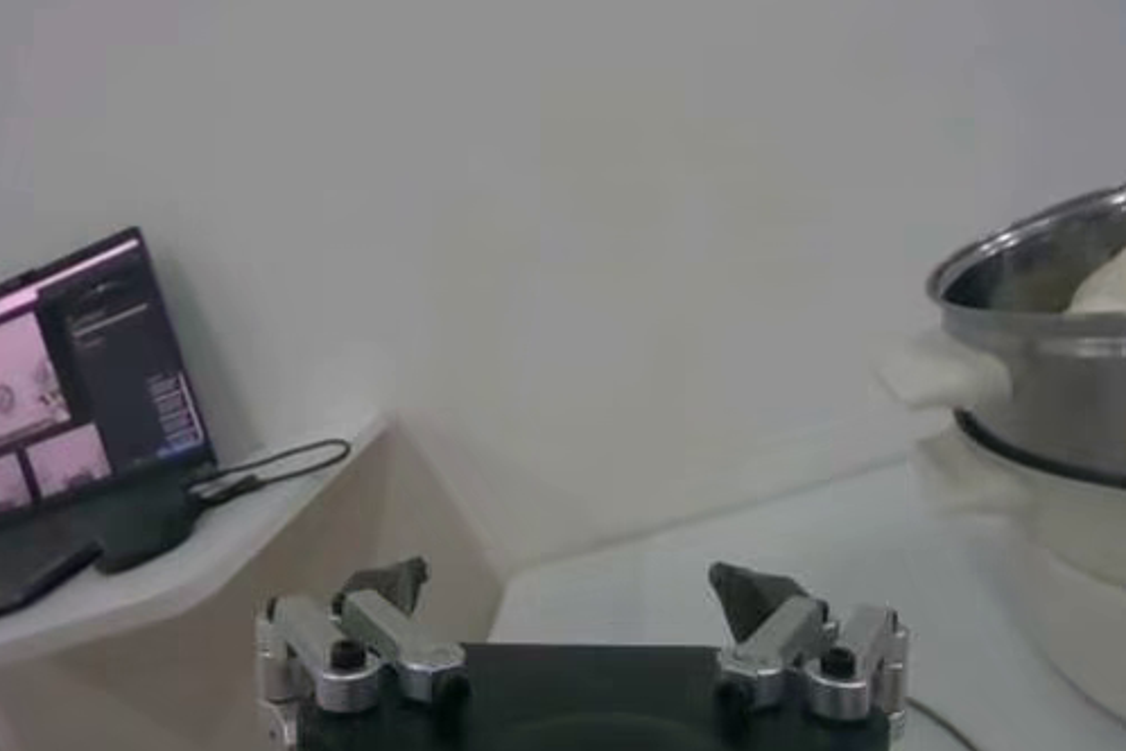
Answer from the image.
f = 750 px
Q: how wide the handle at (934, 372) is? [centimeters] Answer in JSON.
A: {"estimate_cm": 6.1}
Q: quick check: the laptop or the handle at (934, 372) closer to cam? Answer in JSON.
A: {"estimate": "handle"}
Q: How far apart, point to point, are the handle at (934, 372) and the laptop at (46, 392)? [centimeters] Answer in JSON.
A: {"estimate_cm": 81.1}
